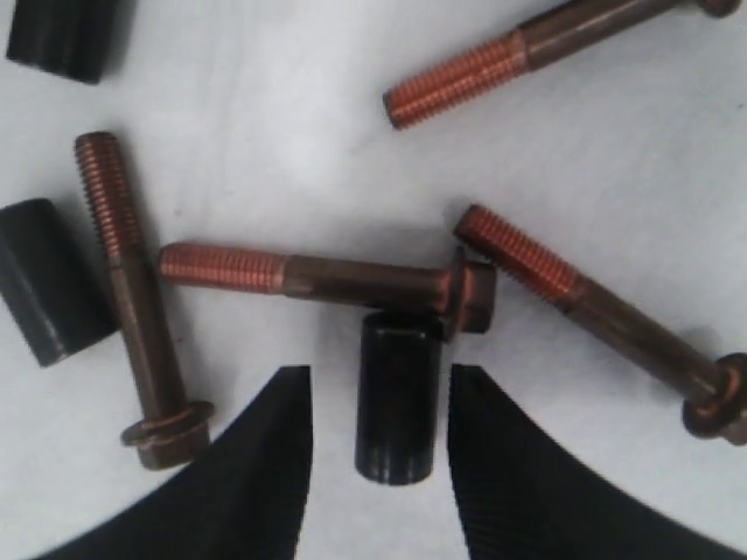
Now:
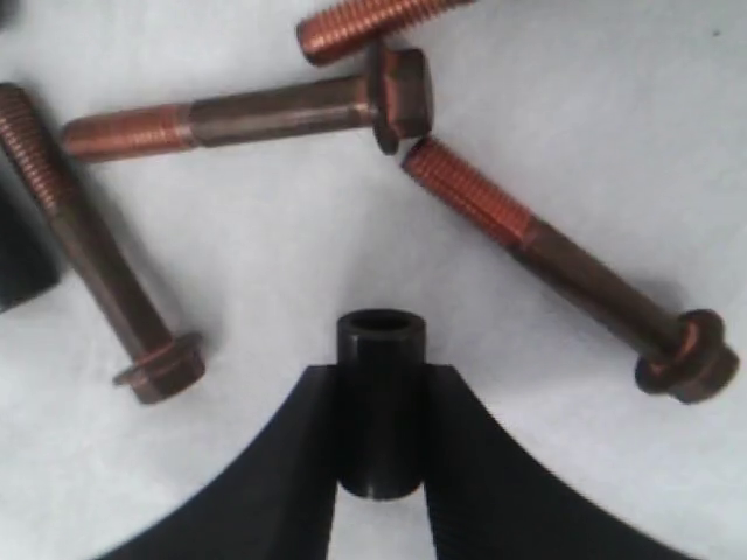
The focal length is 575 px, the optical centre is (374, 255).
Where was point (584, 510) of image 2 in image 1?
on the gripper
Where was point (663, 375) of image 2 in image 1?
moved
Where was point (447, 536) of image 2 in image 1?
on the gripper
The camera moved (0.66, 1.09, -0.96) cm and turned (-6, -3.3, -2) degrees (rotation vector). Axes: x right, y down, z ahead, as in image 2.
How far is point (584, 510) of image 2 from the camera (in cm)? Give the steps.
Same point in image 1: it moves with the camera, so can't triangulate
Depth ≈ 6.9 cm
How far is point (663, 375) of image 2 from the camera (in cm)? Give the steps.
Same point in image 1: it moved, so can't triangulate
Depth ≈ 12.7 cm
